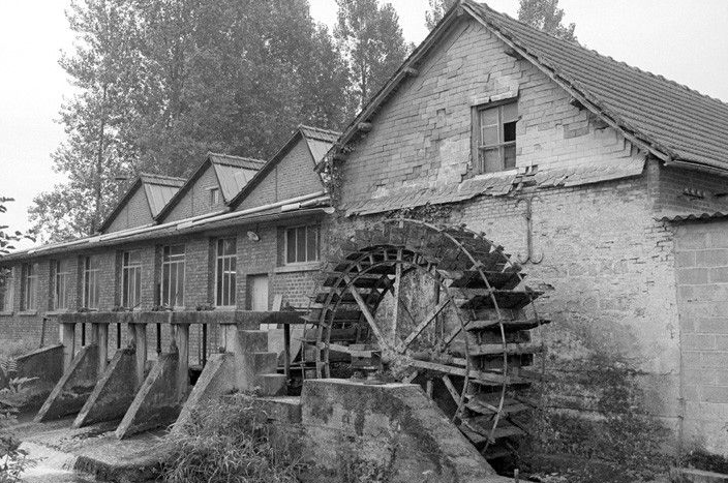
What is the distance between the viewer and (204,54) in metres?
29.3

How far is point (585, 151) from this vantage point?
997 cm

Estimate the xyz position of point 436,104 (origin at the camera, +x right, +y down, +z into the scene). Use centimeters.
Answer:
(111, -207, 1194)

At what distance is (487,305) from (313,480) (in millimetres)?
2905

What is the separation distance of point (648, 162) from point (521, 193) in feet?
6.22

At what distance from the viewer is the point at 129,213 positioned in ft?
81.5

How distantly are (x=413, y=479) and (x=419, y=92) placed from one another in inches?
250

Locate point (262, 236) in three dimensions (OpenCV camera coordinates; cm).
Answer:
(-203, -10, 1572)

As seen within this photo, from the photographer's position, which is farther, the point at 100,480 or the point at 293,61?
the point at 293,61

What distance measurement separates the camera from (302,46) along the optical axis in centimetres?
3526

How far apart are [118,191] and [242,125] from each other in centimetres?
575

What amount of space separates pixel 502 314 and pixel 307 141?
1027cm

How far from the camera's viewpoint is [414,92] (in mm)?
12318

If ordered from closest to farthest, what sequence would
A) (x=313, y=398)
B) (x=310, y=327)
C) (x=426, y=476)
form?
(x=426, y=476) < (x=313, y=398) < (x=310, y=327)

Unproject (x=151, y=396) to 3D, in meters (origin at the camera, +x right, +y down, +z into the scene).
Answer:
(-3.11, 2.27, 11.53)

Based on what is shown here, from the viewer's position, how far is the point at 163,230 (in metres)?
18.0

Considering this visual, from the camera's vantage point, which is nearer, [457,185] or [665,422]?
[665,422]

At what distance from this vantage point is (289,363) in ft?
37.8

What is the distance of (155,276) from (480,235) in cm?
1096

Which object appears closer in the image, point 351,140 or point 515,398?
point 515,398

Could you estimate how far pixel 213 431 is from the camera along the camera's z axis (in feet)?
32.0

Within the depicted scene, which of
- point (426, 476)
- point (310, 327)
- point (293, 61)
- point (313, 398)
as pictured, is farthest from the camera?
point (293, 61)

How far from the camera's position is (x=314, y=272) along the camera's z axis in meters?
14.3
